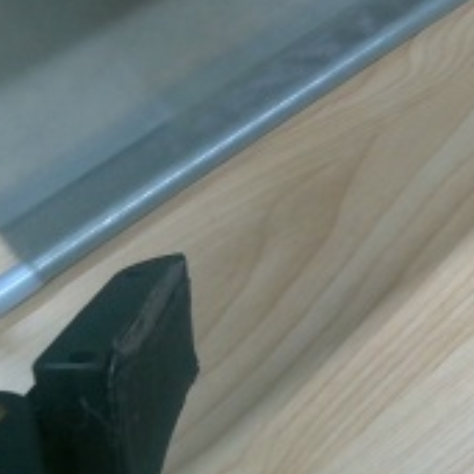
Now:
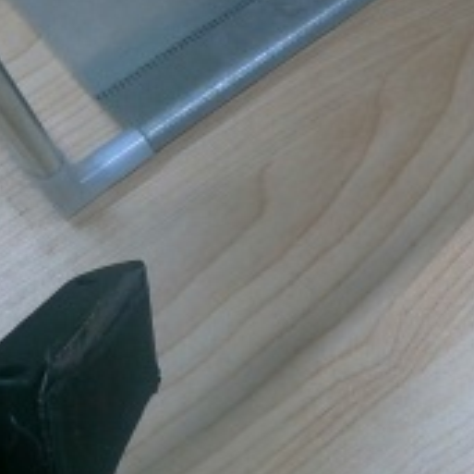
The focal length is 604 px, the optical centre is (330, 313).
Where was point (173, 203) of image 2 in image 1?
[61, 329]
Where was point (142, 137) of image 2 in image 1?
[32, 270]
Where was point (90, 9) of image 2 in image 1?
[0, 149]
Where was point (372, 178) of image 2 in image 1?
[253, 303]
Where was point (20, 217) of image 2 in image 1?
out of view
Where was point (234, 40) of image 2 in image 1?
[130, 175]
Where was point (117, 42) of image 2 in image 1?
[22, 179]
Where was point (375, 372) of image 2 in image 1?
out of view
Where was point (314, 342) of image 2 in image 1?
[186, 464]
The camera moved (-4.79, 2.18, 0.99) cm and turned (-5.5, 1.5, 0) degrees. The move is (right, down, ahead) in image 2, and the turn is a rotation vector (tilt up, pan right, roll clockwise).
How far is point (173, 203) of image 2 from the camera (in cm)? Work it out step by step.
In image 1: (61, 329)
Lens distortion: small
Without the rotation = (61, 329) rotated by (5.5, -1.5, 0) degrees = (41, 271)
Disparity in x = 41 - 173 = -132 px
Pixels from centre = 41 - 330 = -289 px
Depth = (focal length · move right - pixels from centre · move ahead) / disparity = (604 · (-4.79) - (-289) · 0.99) / (-132) = (-2893.16 - (-286.11)) / (-132) = -2607.05 / (-132) = 19.8 cm
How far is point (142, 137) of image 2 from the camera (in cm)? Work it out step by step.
In image 1: (32, 270)
Lens distortion: small
Without the rotation = (32, 270) rotated by (5.5, -1.5, 0) degrees = (8, 210)
Disparity in x = 8 - 142 = -134 px
Pixels from centre = 8 - 330 = -322 px
Depth = (focal length · move right - pixels from centre · move ahead) / disparity = (604 · (-4.79) - (-322) · 0.99) / (-134) = (-2893.16 - (-318.78)) / (-134) = -2574.38 / (-134) = 19.2 cm
